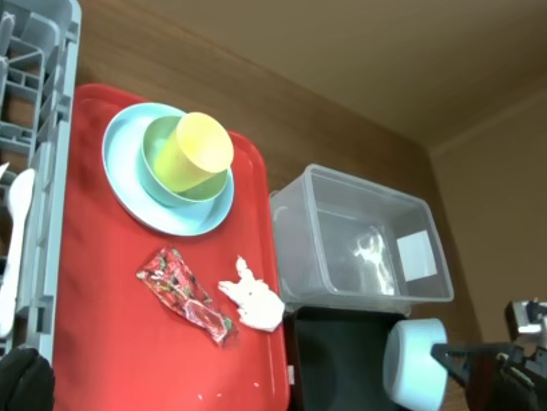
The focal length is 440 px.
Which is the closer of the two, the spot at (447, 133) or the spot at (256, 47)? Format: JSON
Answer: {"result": "spot at (256, 47)"}
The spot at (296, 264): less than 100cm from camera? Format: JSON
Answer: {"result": true}
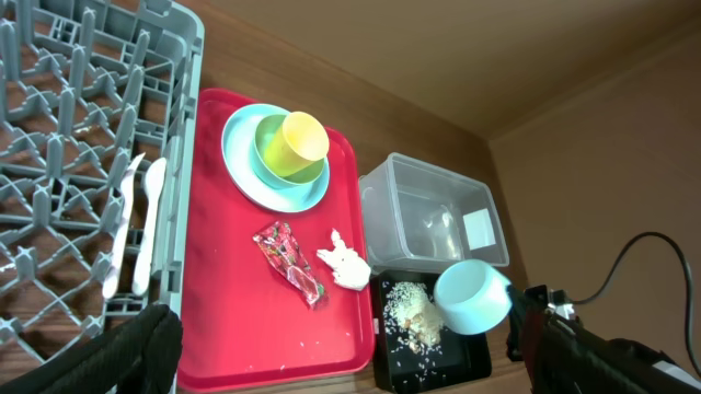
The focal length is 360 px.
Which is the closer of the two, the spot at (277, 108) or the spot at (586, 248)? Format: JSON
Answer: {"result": "spot at (277, 108)"}
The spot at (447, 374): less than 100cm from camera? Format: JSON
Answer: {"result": true}
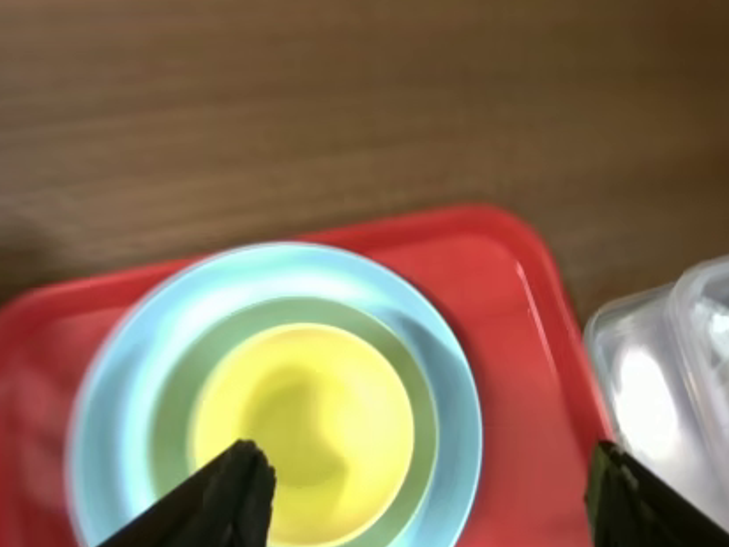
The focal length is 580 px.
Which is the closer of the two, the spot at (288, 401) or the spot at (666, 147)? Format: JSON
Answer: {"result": "spot at (288, 401)"}
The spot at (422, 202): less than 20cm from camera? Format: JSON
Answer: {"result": false}
